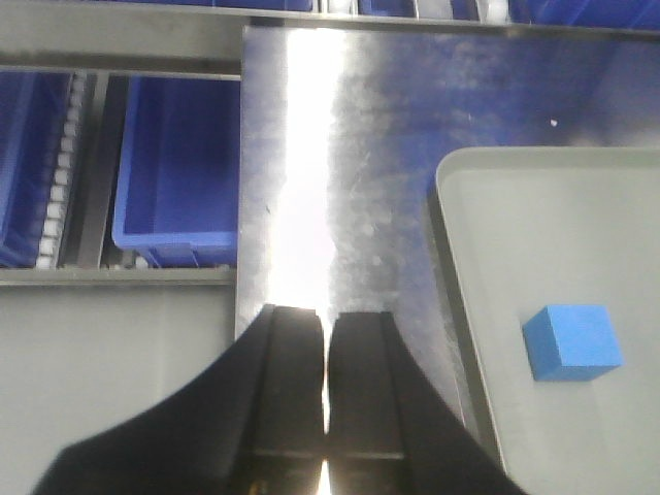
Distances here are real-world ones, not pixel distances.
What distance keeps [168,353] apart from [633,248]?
840mm

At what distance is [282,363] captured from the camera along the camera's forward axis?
9.4 cm

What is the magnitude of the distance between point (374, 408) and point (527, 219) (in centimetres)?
31.1

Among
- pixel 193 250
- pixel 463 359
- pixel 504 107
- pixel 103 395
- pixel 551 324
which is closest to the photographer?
pixel 551 324

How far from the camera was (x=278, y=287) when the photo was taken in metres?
0.322

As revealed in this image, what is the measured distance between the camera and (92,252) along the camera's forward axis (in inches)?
38.87

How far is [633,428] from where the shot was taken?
0.295m

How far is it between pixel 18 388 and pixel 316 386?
1.111 meters

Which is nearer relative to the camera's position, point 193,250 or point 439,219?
point 439,219

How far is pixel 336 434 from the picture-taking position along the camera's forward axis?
77 mm

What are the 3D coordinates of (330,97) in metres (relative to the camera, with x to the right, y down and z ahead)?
(0.008, -0.102, 0.412)

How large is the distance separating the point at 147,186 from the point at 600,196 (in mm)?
795

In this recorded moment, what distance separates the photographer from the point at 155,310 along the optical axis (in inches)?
39.27

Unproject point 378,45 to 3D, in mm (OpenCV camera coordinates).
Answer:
(50, -155, 448)

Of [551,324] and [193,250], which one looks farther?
[193,250]

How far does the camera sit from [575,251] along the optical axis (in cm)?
35.0

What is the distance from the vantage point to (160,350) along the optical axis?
0.981m

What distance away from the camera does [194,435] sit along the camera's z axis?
0.068 meters

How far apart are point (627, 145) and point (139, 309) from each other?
0.872 m

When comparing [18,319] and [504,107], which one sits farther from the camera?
[18,319]

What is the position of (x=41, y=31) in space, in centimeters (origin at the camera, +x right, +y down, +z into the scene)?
(-26.1, -17.9, 47.9)

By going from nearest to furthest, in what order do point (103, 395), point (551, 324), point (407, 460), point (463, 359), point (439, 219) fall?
point (407, 460), point (551, 324), point (463, 359), point (439, 219), point (103, 395)

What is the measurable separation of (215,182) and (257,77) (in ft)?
2.146
